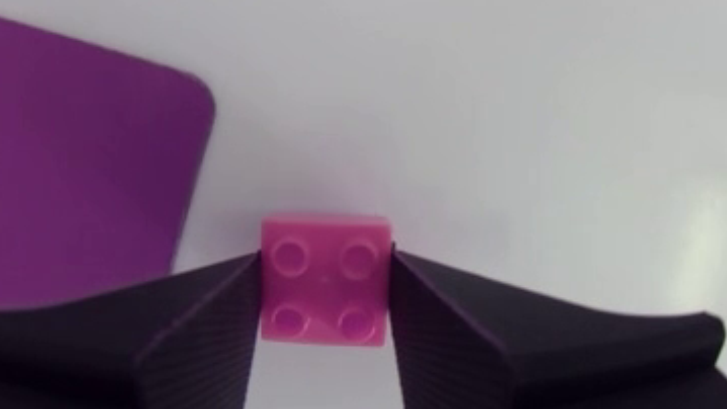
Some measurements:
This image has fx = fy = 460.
- Give me the range from the camera to pixel (114, 65). (Unit: cm) A rough figure will do.
- 13 cm.
- Distance of pixel (280, 355) from the lens, in cm? A rough figure will do.
- 14 cm.
- In this picture, how far from the camera is pixel (507, 25), in cm? A rough figure will do.
- 13 cm.
- Depth reading at pixel (154, 154), in cm? A rough figure will do.
- 13 cm.
- Pixel (290, 112) is how far from the camera, in cm? A rough figure will do.
- 13 cm.
- Depth of pixel (493, 39) from the viewer, in cm? A rough figure will do.
- 13 cm.
